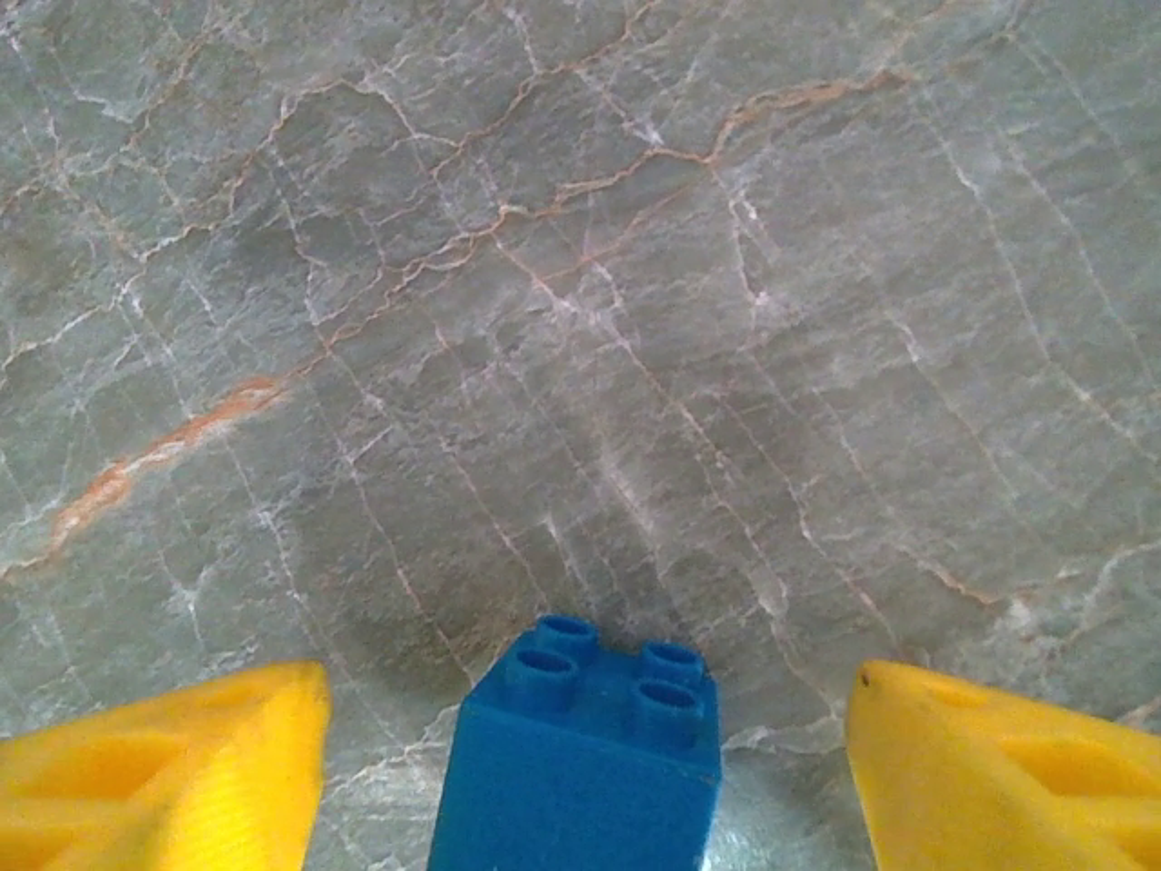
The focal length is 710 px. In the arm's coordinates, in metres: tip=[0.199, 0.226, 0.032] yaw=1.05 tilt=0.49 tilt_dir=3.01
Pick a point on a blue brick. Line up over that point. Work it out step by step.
Blue brick: at (581, 790)
Going straight down, the gripper lands at: (590, 696)
Gap right in the picture: about 0.002 m
Gap up in the picture: about -0.007 m
Picture right, in the arm's axes = (cos(yaw), sin(yaw)) = (cos(1.05), sin(1.05)) = (0.498, 0.867)
Picture up, in the arm's axes = (-sin(yaw), cos(yaw)) = (-0.867, 0.498)
Move = gap right * picture right + gap up * picture up = 0.002 * (0.498, 0.867) + (-0.007) * (-0.867, 0.498) = (0.007, -0.002) m
Goal = tip + move = (0.199, 0.226) + (0.007, -0.002) = (0.206, 0.224) m
Length of the move = sqrt(0.007^2 + (-0.002)^2) = 0.007 m
Lined up before moving (within 0.02 m)? 0.007 < 0.02, so yes
